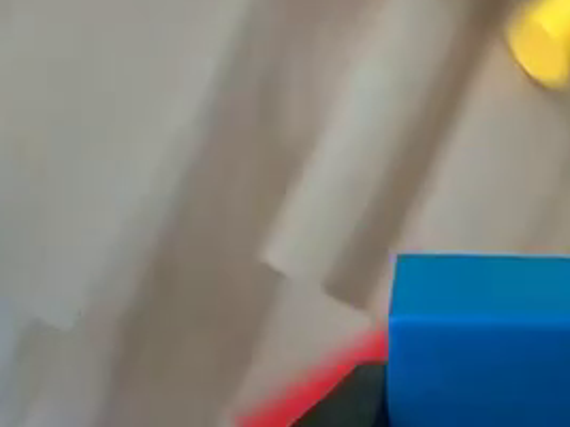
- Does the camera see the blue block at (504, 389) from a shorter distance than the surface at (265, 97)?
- yes
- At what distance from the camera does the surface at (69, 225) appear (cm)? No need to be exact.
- 23 centimetres
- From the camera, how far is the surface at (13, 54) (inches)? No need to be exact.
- 9 inches
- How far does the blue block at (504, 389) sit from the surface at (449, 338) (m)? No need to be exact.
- 0.01 metres
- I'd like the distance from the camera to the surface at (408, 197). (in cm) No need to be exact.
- 26 centimetres
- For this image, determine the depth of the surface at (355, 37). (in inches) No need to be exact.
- 10 inches
